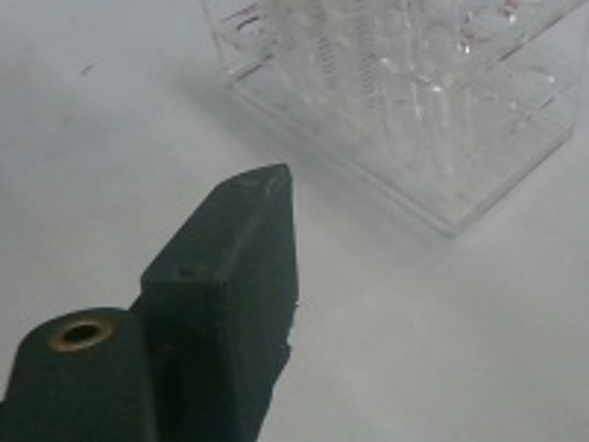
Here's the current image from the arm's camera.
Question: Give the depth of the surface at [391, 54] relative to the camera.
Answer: approx. 21.2 cm

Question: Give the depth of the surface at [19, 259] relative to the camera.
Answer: approx. 28.2 cm

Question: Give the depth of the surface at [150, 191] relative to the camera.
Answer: approx. 29.2 cm

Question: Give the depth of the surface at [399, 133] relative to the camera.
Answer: approx. 24.4 cm

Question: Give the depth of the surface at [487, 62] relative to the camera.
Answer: approx. 19.4 cm

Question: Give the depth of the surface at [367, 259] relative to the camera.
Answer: approx. 24.3 cm

